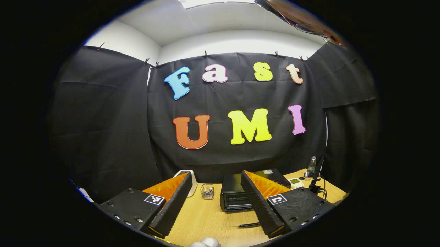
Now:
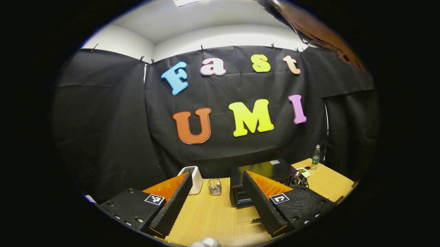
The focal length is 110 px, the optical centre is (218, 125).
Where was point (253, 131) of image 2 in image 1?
[250, 140]
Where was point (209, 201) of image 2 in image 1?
[200, 204]
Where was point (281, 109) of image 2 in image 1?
[280, 119]
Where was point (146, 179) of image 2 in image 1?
[142, 181]
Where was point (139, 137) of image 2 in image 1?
[138, 139]
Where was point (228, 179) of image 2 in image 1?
[221, 185]
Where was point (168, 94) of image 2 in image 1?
[170, 98]
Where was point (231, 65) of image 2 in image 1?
[233, 72]
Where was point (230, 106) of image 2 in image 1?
[229, 114]
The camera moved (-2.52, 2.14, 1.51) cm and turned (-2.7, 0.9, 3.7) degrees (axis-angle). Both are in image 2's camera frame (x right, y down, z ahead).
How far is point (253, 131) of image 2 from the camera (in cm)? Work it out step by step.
Match in image 1: (250, 140)
Lens distortion: small
Without the rotation = (250, 140) rotated by (2.7, -0.9, -3.7) degrees = (249, 133)
Parallax in x = 249 - 253 = -4 px, too small to triangulate
Depth ≈ 77.9 cm
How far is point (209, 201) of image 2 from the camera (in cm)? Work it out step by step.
Match in image 1: (200, 204)
Lens distortion: too large to triangulate
Depth ≈ 47.1 cm
